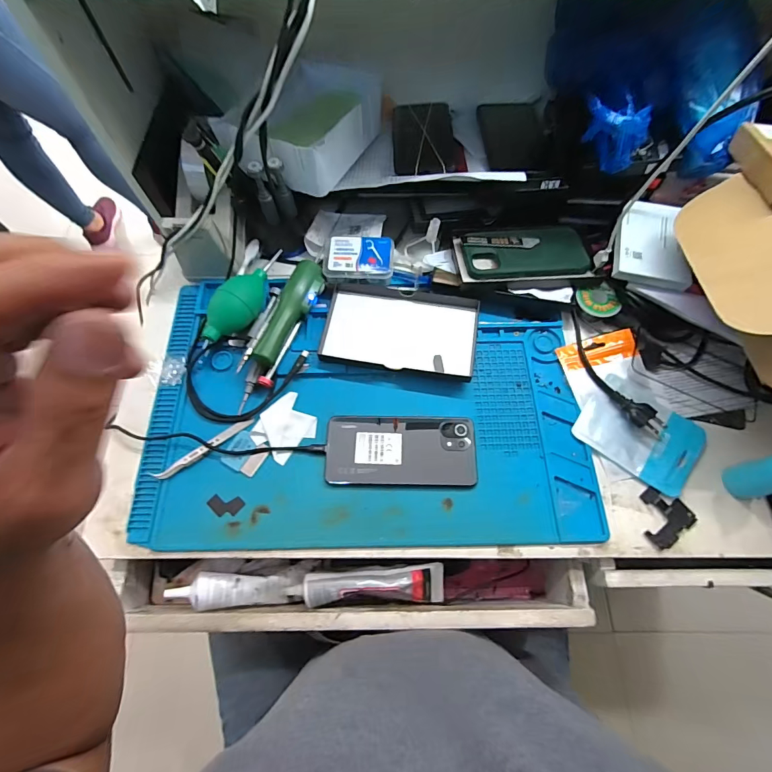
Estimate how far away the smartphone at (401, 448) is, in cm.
41.7
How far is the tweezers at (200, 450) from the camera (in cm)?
41.3
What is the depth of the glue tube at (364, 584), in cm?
40.5
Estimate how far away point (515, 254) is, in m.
0.476
